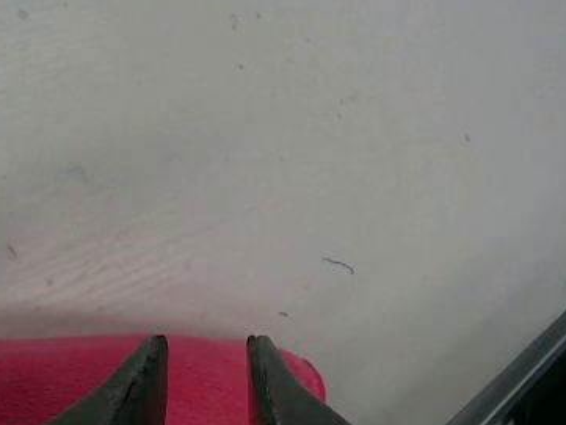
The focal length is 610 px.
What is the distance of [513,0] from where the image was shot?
435 millimetres

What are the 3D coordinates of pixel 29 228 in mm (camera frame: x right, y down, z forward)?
(-96, 6, 224)

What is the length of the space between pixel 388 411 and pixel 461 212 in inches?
5.26

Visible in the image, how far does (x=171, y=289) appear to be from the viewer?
0.263 m

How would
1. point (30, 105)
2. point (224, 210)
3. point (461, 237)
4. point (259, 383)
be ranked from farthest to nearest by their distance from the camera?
point (461, 237), point (224, 210), point (30, 105), point (259, 383)

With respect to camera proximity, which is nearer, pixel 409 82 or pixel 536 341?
pixel 409 82

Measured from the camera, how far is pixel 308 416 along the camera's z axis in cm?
9.3

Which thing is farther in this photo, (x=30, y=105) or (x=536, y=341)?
(x=536, y=341)

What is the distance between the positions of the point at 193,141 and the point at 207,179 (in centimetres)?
1.8

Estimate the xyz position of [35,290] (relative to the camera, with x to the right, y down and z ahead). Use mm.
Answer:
(-94, 30, 225)

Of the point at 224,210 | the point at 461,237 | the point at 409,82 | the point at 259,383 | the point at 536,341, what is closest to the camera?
the point at 259,383

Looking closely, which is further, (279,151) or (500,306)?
(500,306)

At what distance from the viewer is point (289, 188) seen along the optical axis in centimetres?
30.6

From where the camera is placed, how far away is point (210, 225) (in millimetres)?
276

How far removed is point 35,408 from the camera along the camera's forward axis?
7.15 inches

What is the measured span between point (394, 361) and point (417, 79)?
166 mm

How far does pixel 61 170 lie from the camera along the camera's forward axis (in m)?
0.233

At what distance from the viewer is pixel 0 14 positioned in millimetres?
219

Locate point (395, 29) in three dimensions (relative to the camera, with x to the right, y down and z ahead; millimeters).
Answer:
(64, -104, 357)

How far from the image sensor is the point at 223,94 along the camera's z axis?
281mm

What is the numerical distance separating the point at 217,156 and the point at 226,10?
2.64 inches

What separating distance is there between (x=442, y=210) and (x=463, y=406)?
5.13 inches

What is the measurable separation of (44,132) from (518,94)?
1.093 feet
